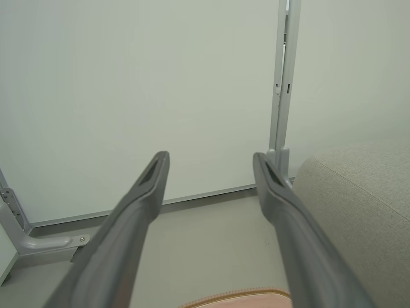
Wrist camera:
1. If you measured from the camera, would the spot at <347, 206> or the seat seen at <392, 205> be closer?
the seat seen at <392, 205>
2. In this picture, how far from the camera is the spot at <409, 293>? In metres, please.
approx. 0.338 metres
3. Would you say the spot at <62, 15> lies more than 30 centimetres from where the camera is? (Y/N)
Y
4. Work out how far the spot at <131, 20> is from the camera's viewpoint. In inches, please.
approx. 22.8 inches
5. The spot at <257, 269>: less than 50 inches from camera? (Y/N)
Y
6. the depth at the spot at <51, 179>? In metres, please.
approx. 0.704 metres
